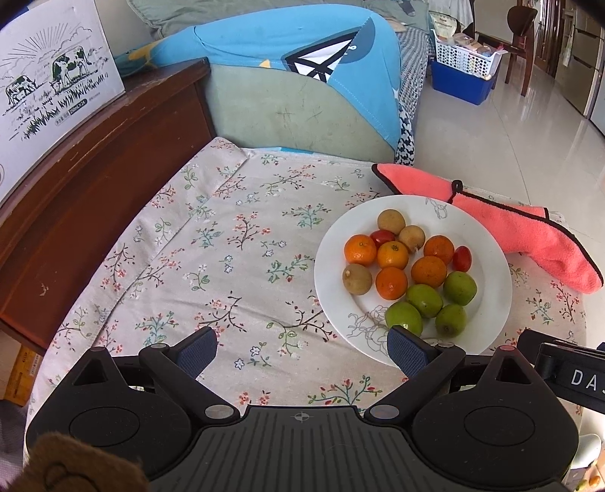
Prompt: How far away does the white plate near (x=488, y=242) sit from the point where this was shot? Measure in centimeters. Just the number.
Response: 26.1

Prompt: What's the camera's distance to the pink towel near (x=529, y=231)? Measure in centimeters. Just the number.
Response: 23.9

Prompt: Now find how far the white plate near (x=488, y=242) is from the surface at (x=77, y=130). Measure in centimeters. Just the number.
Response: 50.1

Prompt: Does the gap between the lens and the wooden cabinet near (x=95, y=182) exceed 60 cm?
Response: No.

